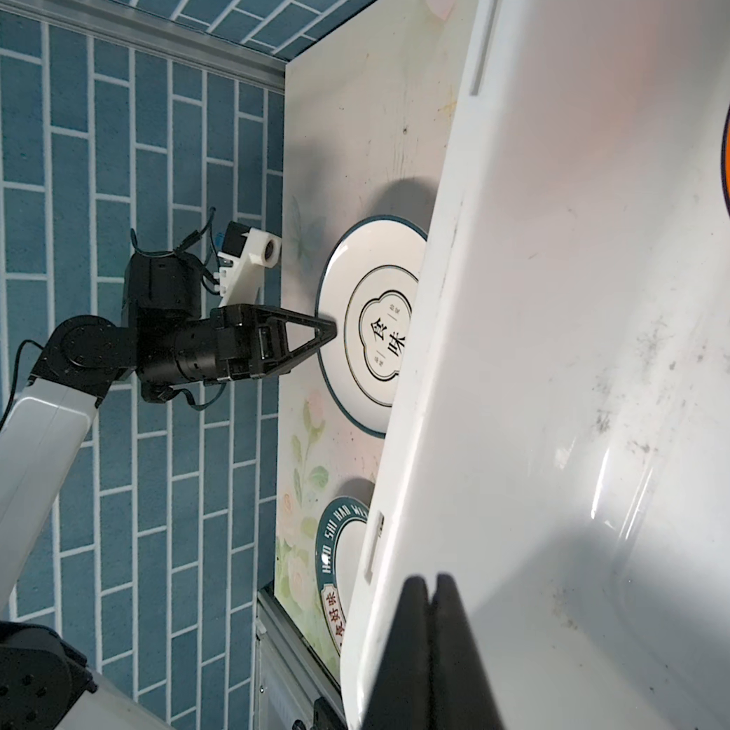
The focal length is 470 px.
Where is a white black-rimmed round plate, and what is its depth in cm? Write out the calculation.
Location: (367, 287)
Endpoints: (343, 411), (382, 216)
Size in pixels = √((382 - 343)² + (411 - 216)²) = 199 px
Physical size ≈ 19.2 cm
Distance = focal length · physical size / size in pixels = 470 · 19.2 / 199 = 45.3 cm
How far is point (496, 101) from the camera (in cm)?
16.5
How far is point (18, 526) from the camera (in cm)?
36.4
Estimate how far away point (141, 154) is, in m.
0.580
